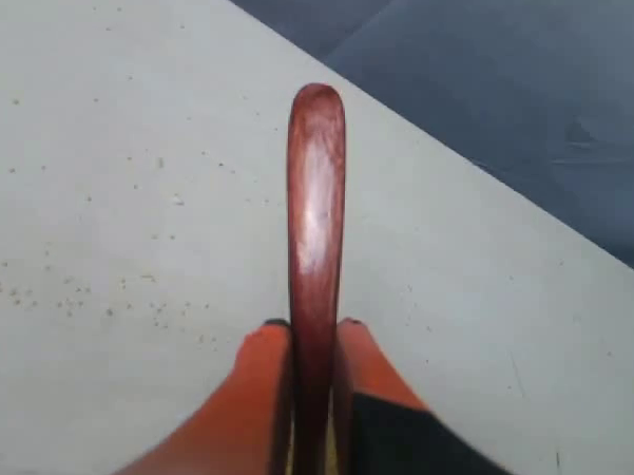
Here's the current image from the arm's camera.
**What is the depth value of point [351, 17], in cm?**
Roughly 42.2 cm

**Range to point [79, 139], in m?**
Roughly 0.201 m

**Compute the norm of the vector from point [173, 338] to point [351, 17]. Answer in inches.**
Roughly 12.6 in

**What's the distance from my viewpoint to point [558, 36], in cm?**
Roughly 40.6 cm

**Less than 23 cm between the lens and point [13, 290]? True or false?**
True

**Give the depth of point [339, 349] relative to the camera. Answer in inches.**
Roughly 4.0 in

